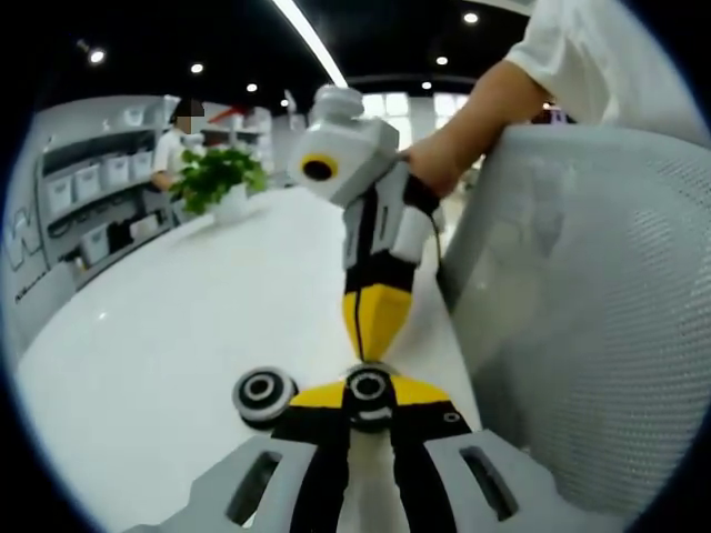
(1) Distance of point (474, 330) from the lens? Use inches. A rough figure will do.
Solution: It's roughly 8 inches from the lens.
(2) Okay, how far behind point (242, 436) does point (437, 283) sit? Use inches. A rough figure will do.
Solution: by 6 inches
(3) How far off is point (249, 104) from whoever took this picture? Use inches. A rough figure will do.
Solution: It's about 125 inches away.
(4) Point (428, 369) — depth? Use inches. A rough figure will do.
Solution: Point (428, 369) sits about 6 inches away.
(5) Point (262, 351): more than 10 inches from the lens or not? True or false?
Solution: False.
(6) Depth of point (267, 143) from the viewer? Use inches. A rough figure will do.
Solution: Its depth is about 148 inches.
